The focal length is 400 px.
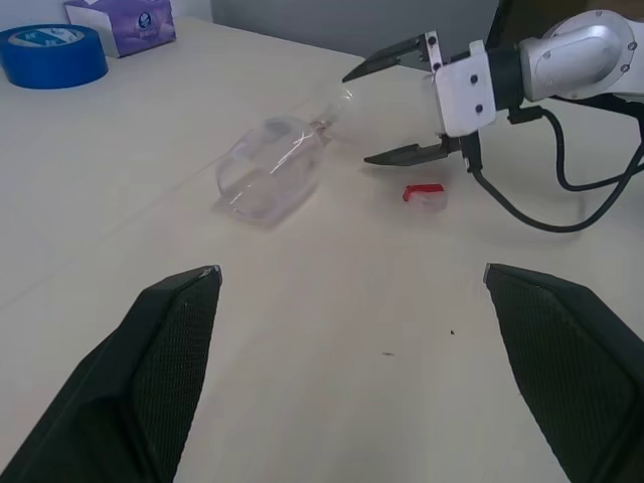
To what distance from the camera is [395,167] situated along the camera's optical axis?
38.6 centimetres

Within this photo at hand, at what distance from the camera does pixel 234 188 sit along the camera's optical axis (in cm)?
34.3

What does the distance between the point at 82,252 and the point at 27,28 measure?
1.490 feet

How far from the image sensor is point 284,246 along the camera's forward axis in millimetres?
300

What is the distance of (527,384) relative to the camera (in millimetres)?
83

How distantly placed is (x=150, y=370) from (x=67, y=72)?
0.59 metres

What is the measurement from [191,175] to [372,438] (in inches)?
10.73

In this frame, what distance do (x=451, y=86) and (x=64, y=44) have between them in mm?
502

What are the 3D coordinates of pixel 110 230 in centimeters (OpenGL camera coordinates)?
(-16.4, 0.8, -30.1)

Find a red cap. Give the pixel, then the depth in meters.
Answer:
(423, 194), 0.355 meters

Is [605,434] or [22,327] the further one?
[22,327]

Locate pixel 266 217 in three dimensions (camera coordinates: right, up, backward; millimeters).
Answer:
(-47, 20, -323)

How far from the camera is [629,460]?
5.9 cm

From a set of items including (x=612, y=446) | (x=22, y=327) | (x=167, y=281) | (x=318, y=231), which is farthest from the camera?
(x=318, y=231)

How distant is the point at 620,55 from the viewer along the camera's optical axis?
267mm

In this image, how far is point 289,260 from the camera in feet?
0.95

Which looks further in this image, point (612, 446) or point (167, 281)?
point (167, 281)

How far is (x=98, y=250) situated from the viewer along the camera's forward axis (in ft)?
0.93
